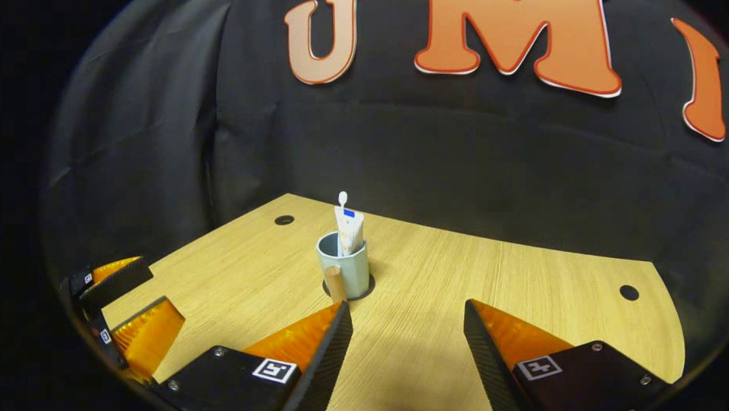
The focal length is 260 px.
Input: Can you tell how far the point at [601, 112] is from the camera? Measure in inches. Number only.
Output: 8
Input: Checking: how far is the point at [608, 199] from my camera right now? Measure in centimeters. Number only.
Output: 26
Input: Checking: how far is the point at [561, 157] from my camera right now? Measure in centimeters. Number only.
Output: 29
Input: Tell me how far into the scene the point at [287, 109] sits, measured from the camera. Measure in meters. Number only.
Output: 0.56
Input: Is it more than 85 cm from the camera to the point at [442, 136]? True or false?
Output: false
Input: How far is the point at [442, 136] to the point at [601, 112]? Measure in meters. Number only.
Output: 0.27
